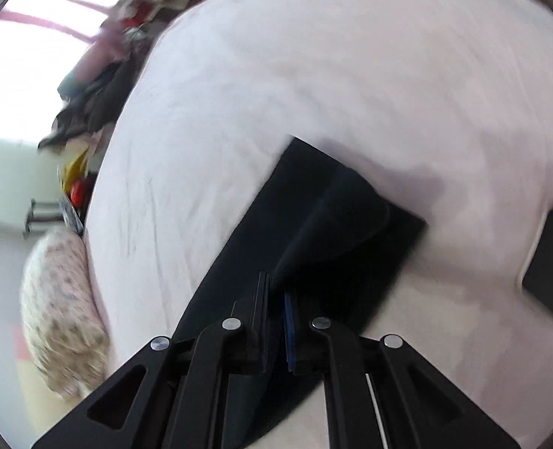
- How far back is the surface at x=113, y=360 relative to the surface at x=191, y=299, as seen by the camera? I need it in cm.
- around 22.3 centimetres
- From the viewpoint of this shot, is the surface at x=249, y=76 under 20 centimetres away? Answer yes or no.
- no
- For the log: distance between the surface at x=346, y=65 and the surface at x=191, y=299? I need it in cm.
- around 36.0 centimetres
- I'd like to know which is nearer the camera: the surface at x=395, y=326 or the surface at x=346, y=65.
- the surface at x=395, y=326
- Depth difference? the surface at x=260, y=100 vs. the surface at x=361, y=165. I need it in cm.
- around 8.5 centimetres
